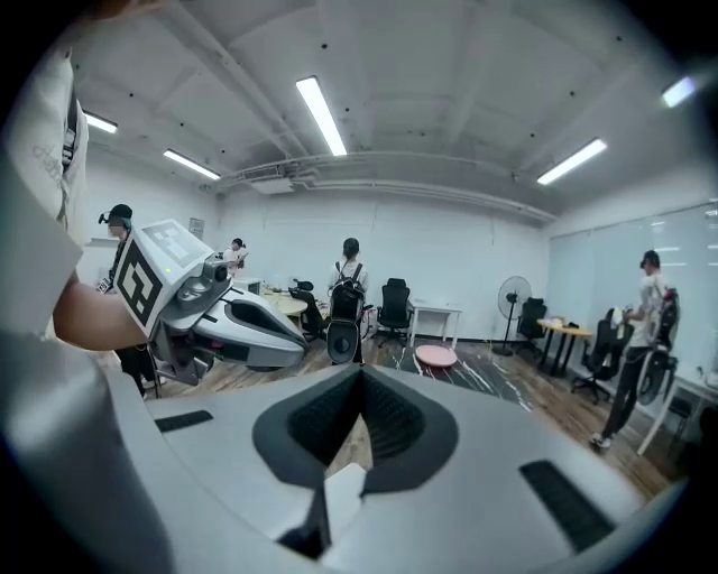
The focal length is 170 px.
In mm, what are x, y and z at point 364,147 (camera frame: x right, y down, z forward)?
(30, -2667, 2757)

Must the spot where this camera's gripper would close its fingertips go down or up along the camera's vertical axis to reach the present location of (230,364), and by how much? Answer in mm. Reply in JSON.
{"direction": "down", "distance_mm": 917}

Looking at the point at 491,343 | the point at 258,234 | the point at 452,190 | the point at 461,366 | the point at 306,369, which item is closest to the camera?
the point at 461,366

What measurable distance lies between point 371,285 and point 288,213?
2.418m

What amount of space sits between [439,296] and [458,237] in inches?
48.12

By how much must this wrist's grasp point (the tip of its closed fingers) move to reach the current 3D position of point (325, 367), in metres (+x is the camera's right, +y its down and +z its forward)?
(-0.440, 0.949, 1.827)

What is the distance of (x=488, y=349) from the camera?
2665mm

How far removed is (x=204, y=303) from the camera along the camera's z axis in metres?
0.125

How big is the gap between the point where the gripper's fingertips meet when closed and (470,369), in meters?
1.020

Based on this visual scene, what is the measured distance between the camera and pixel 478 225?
291.4 cm

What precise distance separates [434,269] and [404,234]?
878 mm

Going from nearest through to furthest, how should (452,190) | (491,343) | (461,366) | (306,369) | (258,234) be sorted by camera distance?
(461,366)
(306,369)
(452,190)
(491,343)
(258,234)

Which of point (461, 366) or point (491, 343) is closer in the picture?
point (461, 366)

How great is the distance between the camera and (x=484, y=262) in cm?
292.2

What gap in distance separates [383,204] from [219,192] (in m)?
4.557

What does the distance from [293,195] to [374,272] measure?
2520 mm

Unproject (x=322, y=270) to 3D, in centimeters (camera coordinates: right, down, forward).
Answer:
(-80.3, -29.3, 335.5)

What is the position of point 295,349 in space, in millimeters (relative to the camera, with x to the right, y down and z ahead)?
(-65, 63, 154)

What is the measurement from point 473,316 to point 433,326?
33.78 inches

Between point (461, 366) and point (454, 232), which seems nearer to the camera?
point (461, 366)

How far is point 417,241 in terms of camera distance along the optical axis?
3095mm

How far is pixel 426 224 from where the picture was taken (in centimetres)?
305.9

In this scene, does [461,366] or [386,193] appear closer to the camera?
[461,366]

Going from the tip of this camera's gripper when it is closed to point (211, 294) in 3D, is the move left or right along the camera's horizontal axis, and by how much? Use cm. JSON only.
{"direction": "left", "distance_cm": 14.4}

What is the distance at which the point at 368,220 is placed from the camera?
10.505ft

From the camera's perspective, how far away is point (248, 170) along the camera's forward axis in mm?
2535

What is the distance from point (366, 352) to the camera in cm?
241.0
